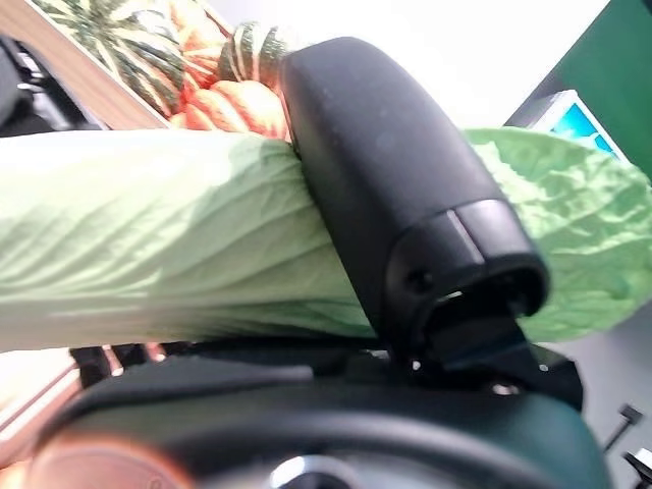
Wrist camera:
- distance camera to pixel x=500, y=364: 5.5 centimeters
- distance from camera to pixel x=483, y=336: 5.6 centimeters
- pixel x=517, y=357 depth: 5.5 centimeters
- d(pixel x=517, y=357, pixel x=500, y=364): 0.3 centimeters
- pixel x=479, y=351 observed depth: 5.5 centimeters
